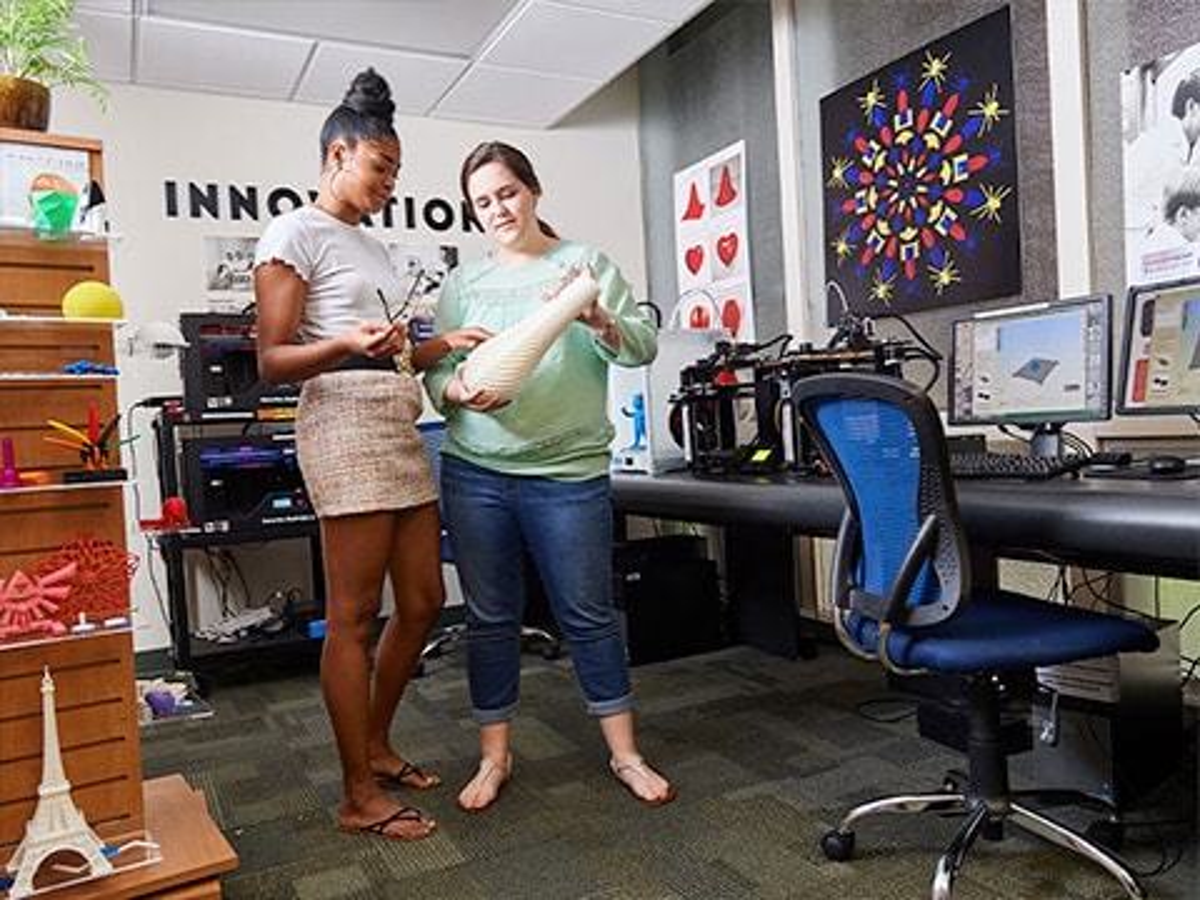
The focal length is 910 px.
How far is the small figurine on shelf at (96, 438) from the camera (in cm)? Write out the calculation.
Edge pixels: (43, 437), (139, 437)
True size: about 14.9 cm
Size in pixels = 139 - 43 = 96 px
Depth = focal length * true size / size in pixels = 910 * 14.9 / 96 = 141.2 cm
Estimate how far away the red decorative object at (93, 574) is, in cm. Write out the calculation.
Edge pixels: (34, 571), (135, 571)
True size: about 15.5 cm
Size in pixels = 135 - 34 = 101 px
Depth = focal length * true size / size in pixels = 910 * 15.5 / 101 = 139.7 cm
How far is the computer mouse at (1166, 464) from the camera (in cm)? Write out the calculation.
Edge pixels: (1145, 465), (1188, 465)
True size: about 7.4 cm
Size in pixels = 1188 - 1145 = 43 px
Depth = focal length * true size / size in pixels = 910 * 7.4 / 43 = 156.6 cm
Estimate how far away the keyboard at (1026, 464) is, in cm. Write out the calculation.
Edge pixels: (949, 463), (1086, 465)
True size: about 25.5 cm
Size in pixels = sqrt((1086 - 949)^2 + (465 - 463)^2) = 137 px
Depth = focal length * true size / size in pixels = 910 * 25.5 / 137 = 169.4 cm
